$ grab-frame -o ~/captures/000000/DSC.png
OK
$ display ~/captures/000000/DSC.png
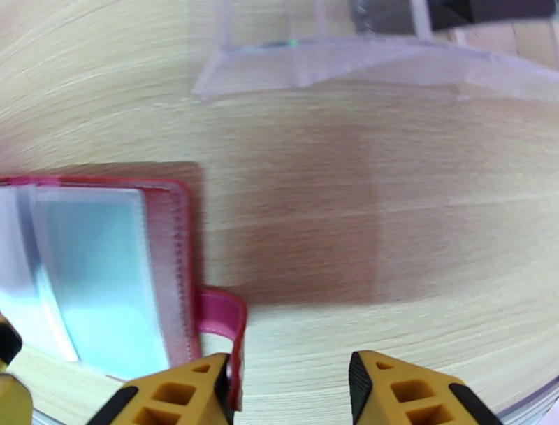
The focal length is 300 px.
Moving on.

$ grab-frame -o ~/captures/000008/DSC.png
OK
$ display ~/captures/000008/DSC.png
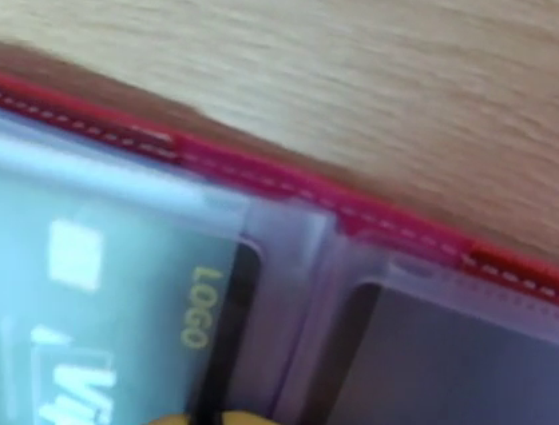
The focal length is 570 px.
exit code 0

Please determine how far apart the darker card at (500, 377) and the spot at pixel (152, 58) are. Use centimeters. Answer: 7.2 centimetres
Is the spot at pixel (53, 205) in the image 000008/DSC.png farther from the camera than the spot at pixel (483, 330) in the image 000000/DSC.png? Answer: nope
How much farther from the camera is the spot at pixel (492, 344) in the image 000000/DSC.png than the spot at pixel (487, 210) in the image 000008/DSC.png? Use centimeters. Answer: 5.6 centimetres
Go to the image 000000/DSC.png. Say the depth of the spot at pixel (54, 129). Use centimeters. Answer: 8.3 centimetres
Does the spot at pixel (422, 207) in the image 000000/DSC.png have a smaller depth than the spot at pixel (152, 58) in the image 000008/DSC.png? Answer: nope
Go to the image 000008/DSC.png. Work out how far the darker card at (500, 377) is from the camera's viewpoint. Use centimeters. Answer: 8.0 centimetres
